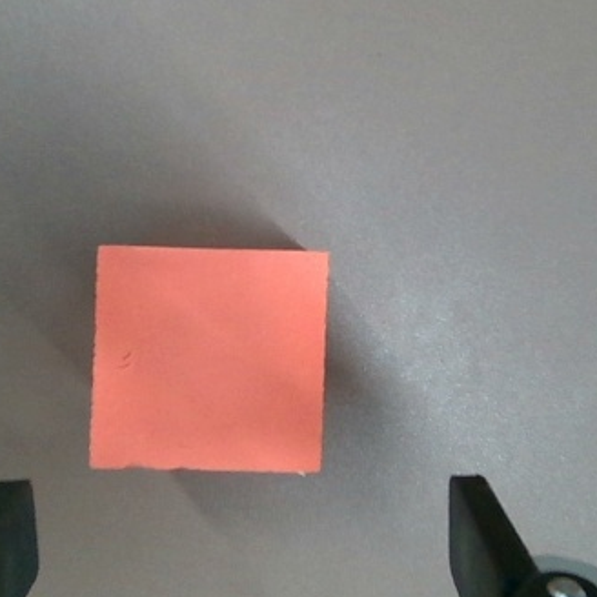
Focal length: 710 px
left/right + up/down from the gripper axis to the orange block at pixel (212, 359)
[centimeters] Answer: 0.9 left / 2.4 up
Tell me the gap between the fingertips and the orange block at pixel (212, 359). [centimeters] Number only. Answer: 3.5
